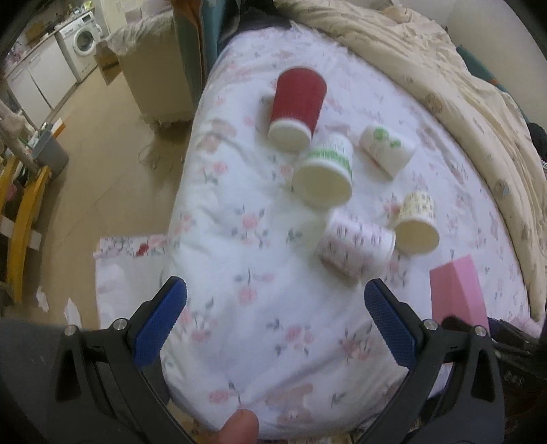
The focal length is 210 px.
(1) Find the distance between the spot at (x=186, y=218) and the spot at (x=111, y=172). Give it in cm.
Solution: Around 91.5 cm, point to point.
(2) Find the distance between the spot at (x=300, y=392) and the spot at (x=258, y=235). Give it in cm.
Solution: Around 18.5 cm, point to point.
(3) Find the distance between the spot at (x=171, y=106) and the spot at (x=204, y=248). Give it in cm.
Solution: Around 78.0 cm, point to point.
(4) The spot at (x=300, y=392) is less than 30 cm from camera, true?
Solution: yes
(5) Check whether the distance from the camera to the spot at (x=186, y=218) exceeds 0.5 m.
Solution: no
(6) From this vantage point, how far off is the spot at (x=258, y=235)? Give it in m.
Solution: Estimated at 0.233 m.
